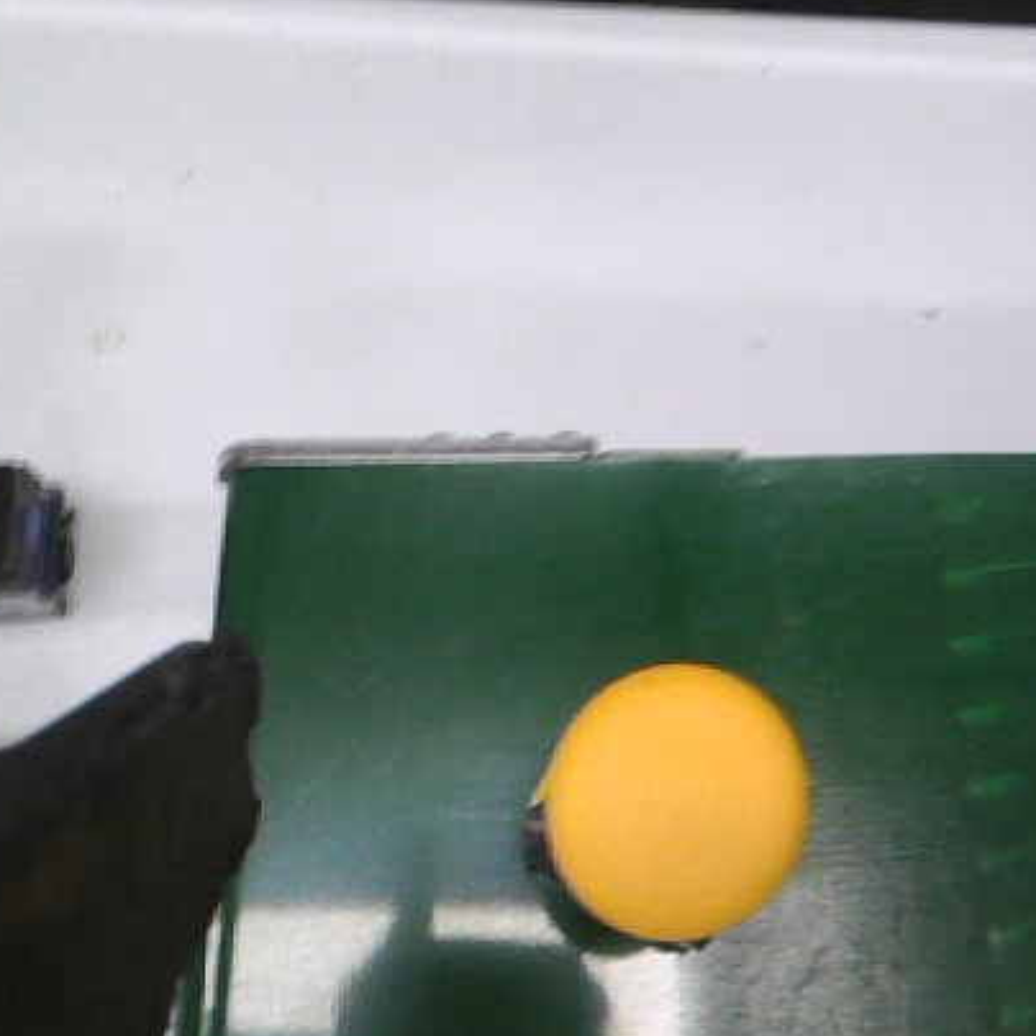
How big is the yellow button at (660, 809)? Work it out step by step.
Actual size ≈ 4.4 cm
Edges: (554, 863), (799, 741)
Apparent size = √((799 − 554)² + (863 − 741)²) = 274 px
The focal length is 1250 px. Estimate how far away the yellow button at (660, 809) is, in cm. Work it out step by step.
Depth = focal length × actual size / apparent size = 1250 × 4.4 / 274 = 20.1 cm
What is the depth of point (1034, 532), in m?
0.279
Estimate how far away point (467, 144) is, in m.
0.374
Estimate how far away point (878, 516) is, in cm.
27.6
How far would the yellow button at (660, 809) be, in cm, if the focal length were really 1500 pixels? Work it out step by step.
Depth = focal length × actual size / apparent size = 1500 × 4.4 / 274 = 24.1 cm
